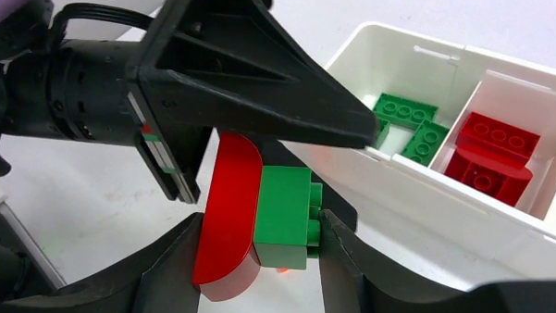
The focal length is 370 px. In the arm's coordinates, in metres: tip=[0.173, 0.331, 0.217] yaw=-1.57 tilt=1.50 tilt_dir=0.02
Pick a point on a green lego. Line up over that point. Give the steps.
Green lego: pixel (290, 201)
Going straight down, the gripper lands at: (261, 219)
Offset right in the picture ~ 0.014 m
Offset up in the picture ~ -0.002 m
Picture right, in the arm's axes = (cos(yaw), sin(yaw)) = (cos(-1.57), sin(-1.57)) = (0.001, -1.000)
Picture up, in the arm's axes = (-sin(yaw), cos(yaw)) = (1.000, 0.001)
Move = offset right * picture right + offset up * picture up = 0.014 * (0.001, -1.000) + (-0.002) * (1.000, 0.001) = (-0.002, -0.014) m
Target = tip + move = (0.173, 0.331) + (-0.002, -0.014) = (0.171, 0.317) m
Length of the move = sqrt((-0.002)**2 + (-0.014)**2) = 0.014 m
Lined up already (within 0.02 m)? 0.014 < 0.02, so yes
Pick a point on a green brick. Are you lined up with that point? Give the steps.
Green brick: pixel (405, 113)
Going straight down, the gripper lands at: (261, 219)
Offset right in the picture ~ 0.117 m
Offset up in the picture ~ 0.213 m
Picture right, in the arm's axes = (cos(yaw), sin(yaw)) = (cos(-1.57), sin(-1.57)) = (0.001, -1.000)
Picture up, in the arm's axes = (-sin(yaw), cos(yaw)) = (1.000, 0.001)
Move = offset right * picture right + offset up * picture up = 0.117 * (0.001, -1.000) + 0.213 * (1.000, 0.001) = (0.213, -0.117) m
Target = tip + move = (0.173, 0.331) + (0.213, -0.117) = (0.386, 0.214) m
Length of the move = sqrt(0.213**2 + (-0.117)**2) = 0.243 m
Lined up (within 0.02 m)? 0.243 >= 0.02, so no
